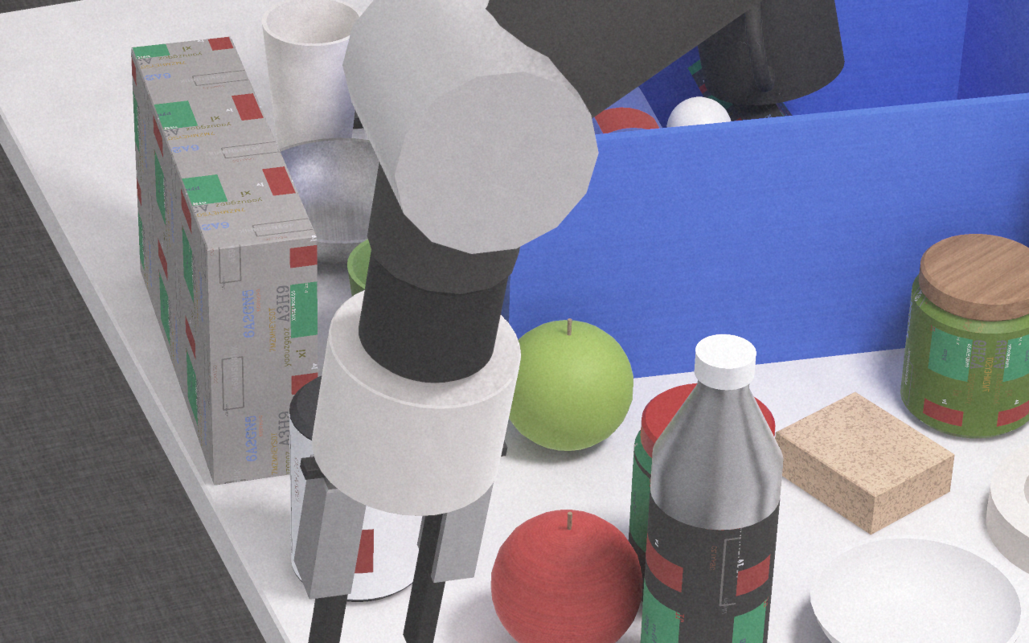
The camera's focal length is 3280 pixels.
Camera distance of the cup at 309,68?
2.11 meters
Which one is farther, camera-wise: the surface at 85,244 or the bottle at 713,509?
the surface at 85,244
Work out which of the surface at 100,3 and the mug at 774,52 is closer to the camera.
the mug at 774,52
